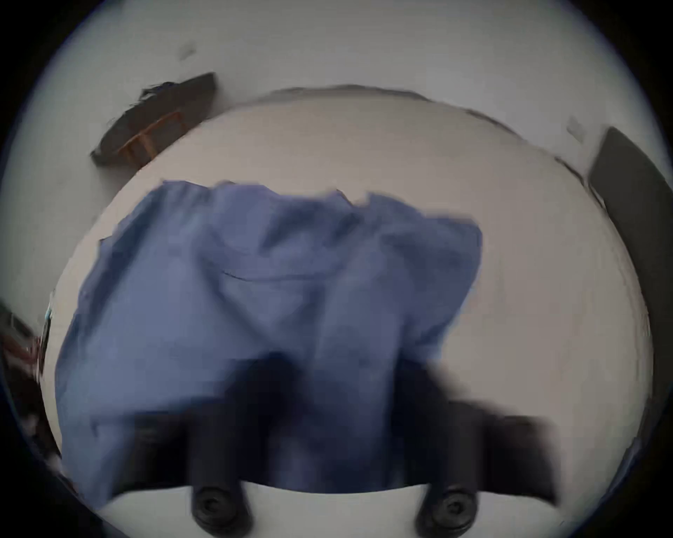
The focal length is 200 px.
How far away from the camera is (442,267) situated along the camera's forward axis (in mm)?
161

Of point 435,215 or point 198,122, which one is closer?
point 435,215

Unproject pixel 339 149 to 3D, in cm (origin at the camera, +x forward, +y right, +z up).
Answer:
(25.0, 0.4, 17.2)

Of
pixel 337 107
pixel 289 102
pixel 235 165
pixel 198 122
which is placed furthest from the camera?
pixel 198 122

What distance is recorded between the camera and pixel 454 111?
1.719ft

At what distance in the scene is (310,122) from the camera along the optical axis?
0.34 m

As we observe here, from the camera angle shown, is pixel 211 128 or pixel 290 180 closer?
pixel 290 180

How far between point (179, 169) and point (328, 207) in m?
0.33

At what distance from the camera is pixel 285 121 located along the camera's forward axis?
1.156 ft

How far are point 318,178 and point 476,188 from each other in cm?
20.5

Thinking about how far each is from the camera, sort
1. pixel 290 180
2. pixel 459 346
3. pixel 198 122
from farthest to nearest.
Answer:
pixel 198 122 > pixel 290 180 > pixel 459 346

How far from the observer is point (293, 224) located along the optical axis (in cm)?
19.7

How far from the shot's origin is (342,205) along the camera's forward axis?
0.649ft

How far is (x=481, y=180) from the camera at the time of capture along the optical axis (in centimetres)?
22.1

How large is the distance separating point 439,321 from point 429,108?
0.73 metres

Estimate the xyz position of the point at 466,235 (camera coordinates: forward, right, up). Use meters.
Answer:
(0.169, 0.128, 0.034)

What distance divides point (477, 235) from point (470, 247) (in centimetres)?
1.6

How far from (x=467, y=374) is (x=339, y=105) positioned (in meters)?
0.62

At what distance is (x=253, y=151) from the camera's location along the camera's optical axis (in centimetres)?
26.3

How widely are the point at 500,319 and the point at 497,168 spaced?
315 mm

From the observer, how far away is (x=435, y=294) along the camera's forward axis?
15.1cm

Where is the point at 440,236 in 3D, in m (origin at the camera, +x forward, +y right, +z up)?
(0.173, 0.099, 0.032)

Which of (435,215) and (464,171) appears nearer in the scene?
(435,215)
